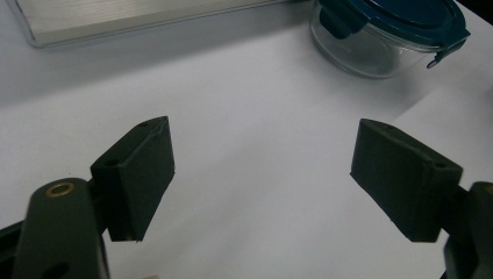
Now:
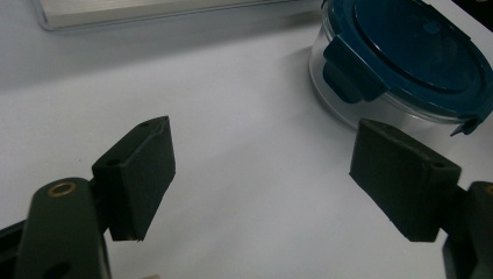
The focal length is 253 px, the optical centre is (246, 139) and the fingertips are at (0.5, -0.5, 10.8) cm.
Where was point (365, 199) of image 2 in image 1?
[367, 198]
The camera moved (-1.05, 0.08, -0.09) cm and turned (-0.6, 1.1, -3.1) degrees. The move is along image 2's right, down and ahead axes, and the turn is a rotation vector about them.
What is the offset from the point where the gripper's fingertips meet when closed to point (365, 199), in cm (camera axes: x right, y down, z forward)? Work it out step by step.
Same point in image 1: (367, 198)
Lens distortion: small
With the camera's turn undone = (367, 198) rotated by (0.6, -1.1, 3.1) degrees = (358, 201)
Parallax in x = 358 - 365 = -7 px, too small to triangulate
Depth ≈ 19.4 cm
Right of the camera = (x - centre x) * depth / focal length = (365 - 246) * 19.4 / 253 = 9.1 cm
Down from the camera = (y - centre y) * depth / focal length = (199 - 139) * 19.4 / 253 = 4.6 cm
Offset = (right, down, depth) - fingertips = (9.1, 4.6, 19.4) - (0.5, -0.5, 10.8) = (8.6, 5.1, 8.6) cm
Would closing now pinch that exact spot? no
